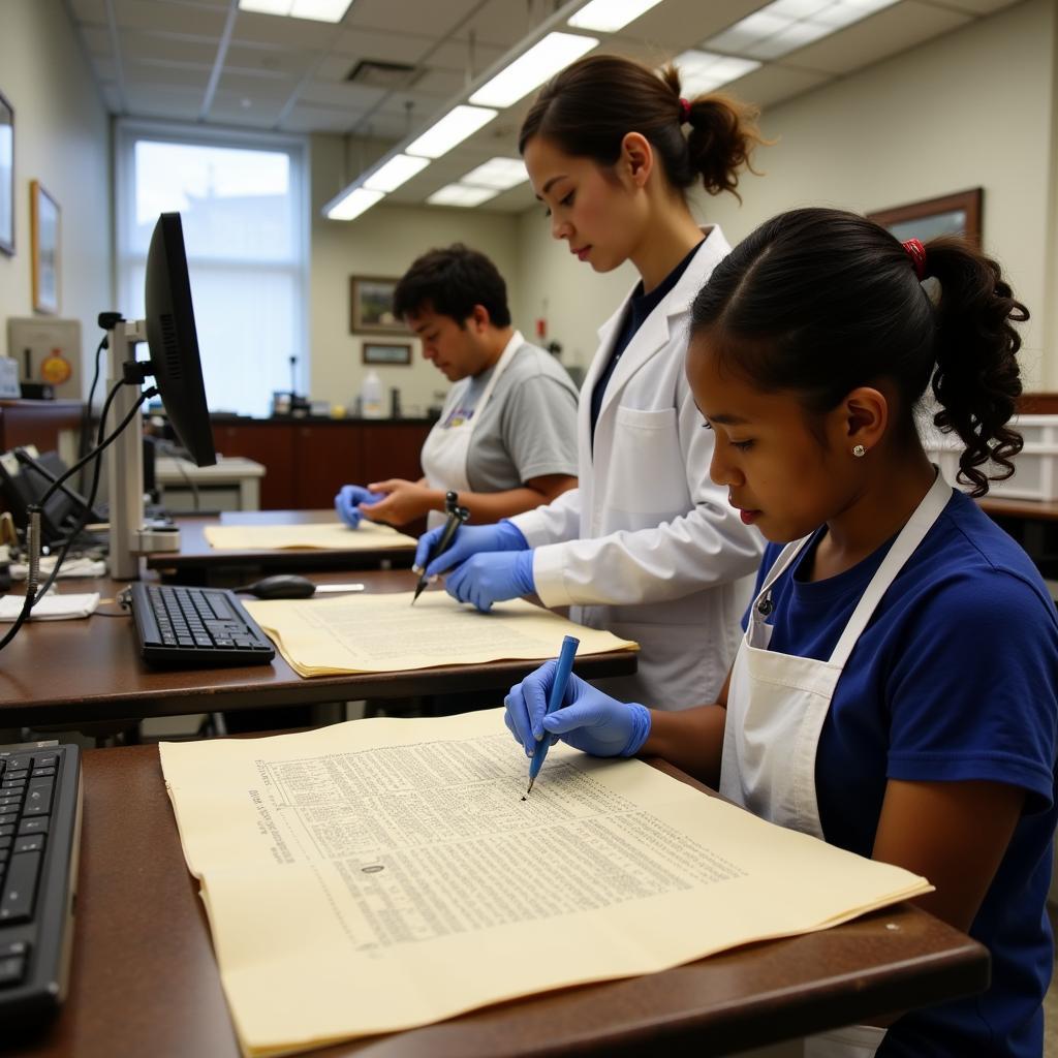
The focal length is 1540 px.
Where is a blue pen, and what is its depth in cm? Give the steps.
Location: (555, 702)
Edge pixels: (528, 792), (572, 635)
Apparent span = √((572 − 528)² + (792 − 635)²) = 163 px
Physical span ≈ 15.2 cm
Distance = focal length × physical span ÷ apparent span = 1540 × 15.2 ÷ 163 = 143.6 cm
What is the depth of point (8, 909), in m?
1.151
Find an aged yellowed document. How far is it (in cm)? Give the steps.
Location: (414, 631)
Edge pixels: (250, 613), (633, 645)
Apparent span = √((633 − 250)² + (645 − 613)²) = 384 px
Physical span ≈ 46.7 cm
Distance = focal length × physical span ÷ apparent span = 1540 × 46.7 ÷ 384 = 187.3 cm
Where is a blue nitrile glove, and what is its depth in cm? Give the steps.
Location: (574, 716)
Edge pixels: (503, 699), (649, 734)
Apparent span = √((649 − 503)² + (734 − 699)²) = 150 px
Physical span ≈ 14.1 cm
Distance = focal length × physical span ÷ apparent span = 1540 × 14.1 ÷ 150 = 144.8 cm
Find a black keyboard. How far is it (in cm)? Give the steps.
Location: (195, 627)
Edge pixels: (132, 610), (274, 649)
Apparent span = √((274 − 132)² + (649 − 610)²) = 147 px
Physical span ≈ 17.0 cm
Distance = focal length × physical span ÷ apparent span = 1540 × 17.0 ÷ 147 = 178.1 cm
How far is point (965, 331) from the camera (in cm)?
150.2
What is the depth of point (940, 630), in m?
1.348
